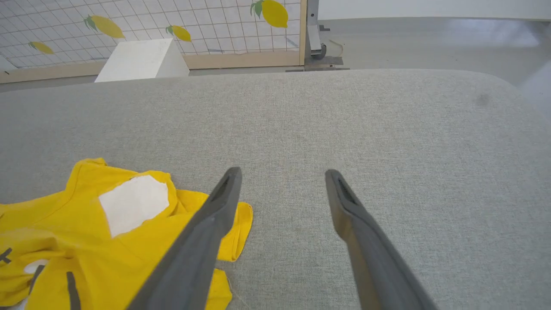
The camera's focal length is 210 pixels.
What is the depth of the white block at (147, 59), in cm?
72.0
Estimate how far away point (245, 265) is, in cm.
18.7
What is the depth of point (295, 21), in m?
0.697
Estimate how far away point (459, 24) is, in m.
0.849
